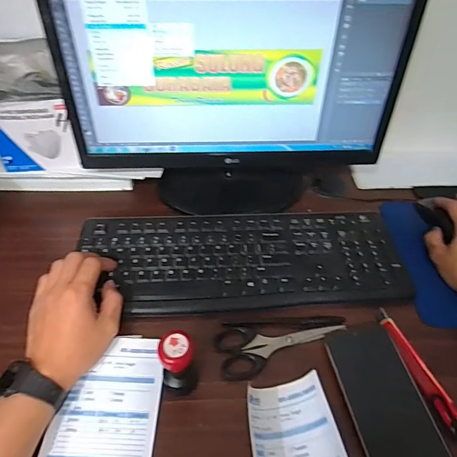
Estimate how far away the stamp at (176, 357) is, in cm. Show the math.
Endpoints: (175, 331), (175, 389)
Actual size ≈ 5.9 cm
Size in the image = 389 − 331 = 58 px
Focal length ≈ 380 px
Distance from the camera = focal length × actual size ÷ size in the image = 380 × 5.9 ÷ 58 = 38.7 cm
